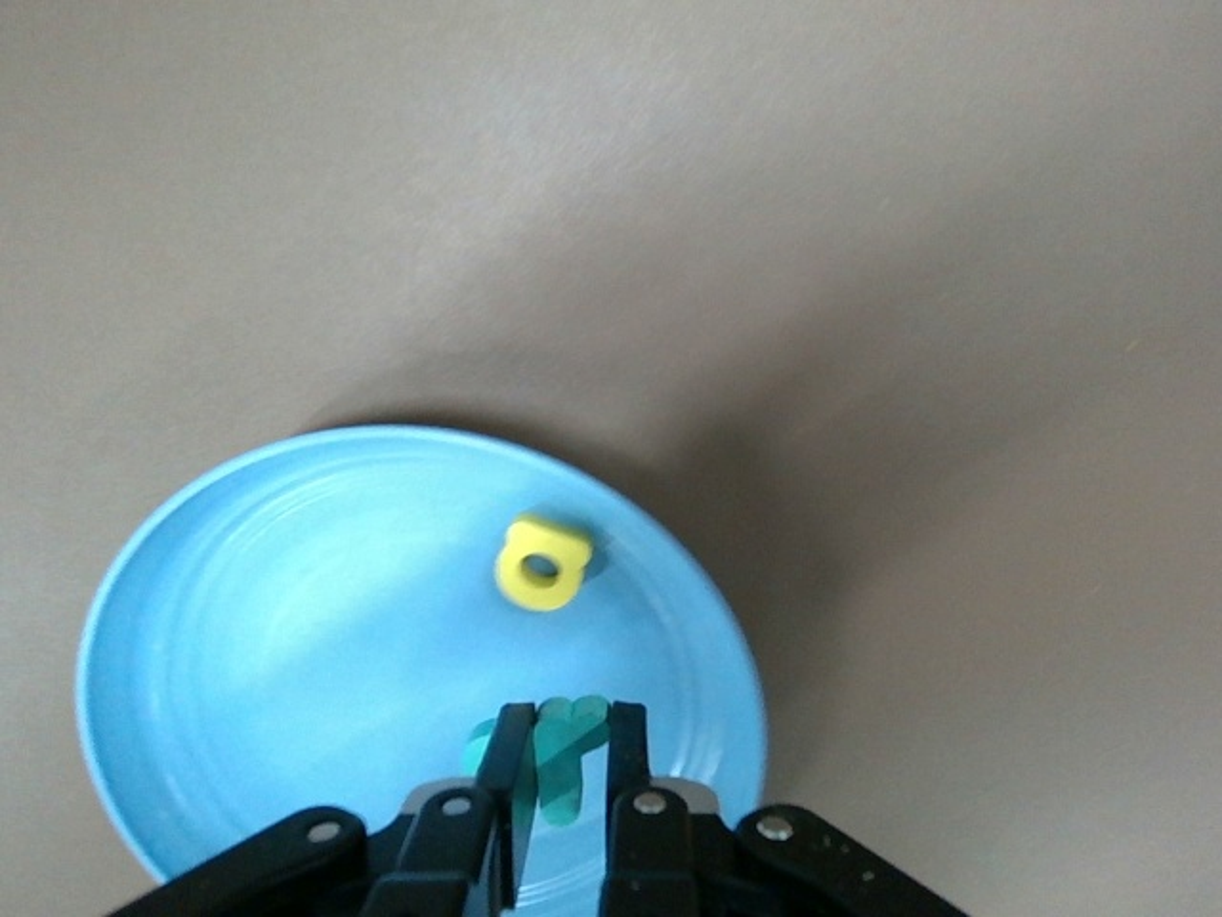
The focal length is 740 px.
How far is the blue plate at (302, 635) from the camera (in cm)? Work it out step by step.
True size ≈ 18.1 cm
Edge pixels: (79, 671), (723, 605)
Size in pixels = √((723 - 79)² + (671 - 605)²) = 647 px
Depth = focal length × true size / size in pixels = 740 × 18.1 / 647 = 20.7 cm
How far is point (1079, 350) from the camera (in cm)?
20.1
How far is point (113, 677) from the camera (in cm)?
21.3
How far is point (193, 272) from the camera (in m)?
0.197
